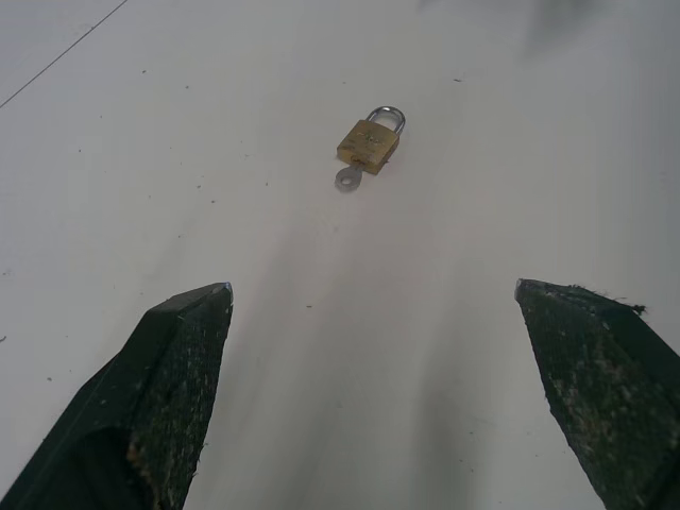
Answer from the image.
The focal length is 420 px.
1. In terms of depth, which comes first from the camera: the key @ (349,179) or the surface at (411,299)?
the surface at (411,299)
2. Identify whichever of the surface at (391,371) and the surface at (370,254) lies farther from the camera.
the surface at (370,254)
3. For the surface at (313,176) and the surface at (653,460), which is farther from the camera?
the surface at (313,176)
4. Does the surface at (400,184) appear deeper in the image than the surface at (159,322)?
yes
5. What is the true 3D distance from the surface at (313,176) to the surface at (411,299) in cm?
around 8.2 centimeters
6. How far are the key @ (349,179) and the surface at (370,254) from each other in cm?
around 4.5 centimeters
